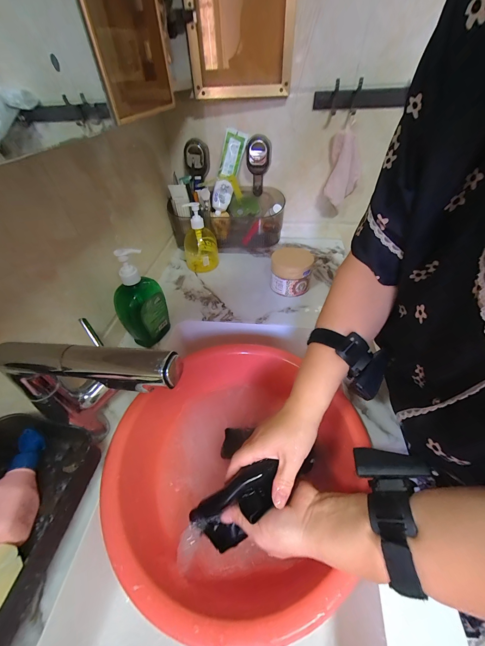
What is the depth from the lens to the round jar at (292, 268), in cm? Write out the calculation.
Opposite edges: (292, 246), (292, 297)
Actual size across the view ≈ 12.0 cm
Size in the image = 297 - 246 = 51 px
Focal length ≈ 260 px
Depth = focal length · actual size / size in the image = 260 · 12.0 / 51 = 61.2 cm
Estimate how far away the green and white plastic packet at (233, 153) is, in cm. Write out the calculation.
Opposite edges: (237, 130), (227, 178)
Actual size across the view ≈ 12.5 cm
Size in the image = √((237 - 227)² + (178 - 130)²) = 49 px
Depth = focal length · actual size / size in the image = 260 · 12.5 / 49 = 66.3 cm
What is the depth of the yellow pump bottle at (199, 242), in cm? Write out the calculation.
Opposite edges: (195, 202), (203, 273)
Actual size across the view ≈ 18.3 cm
Size in the image = √((203 - 195)² + (273 - 202)²) = 71 px
Depth = focal length · actual size / size in the image = 260 · 18.3 / 71 = 67.0 cm
